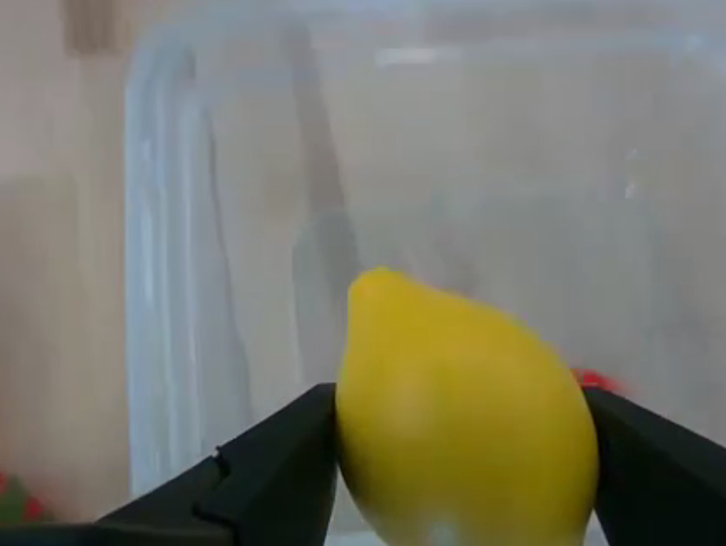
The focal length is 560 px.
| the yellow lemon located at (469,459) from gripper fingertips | 2.5 centimeters |
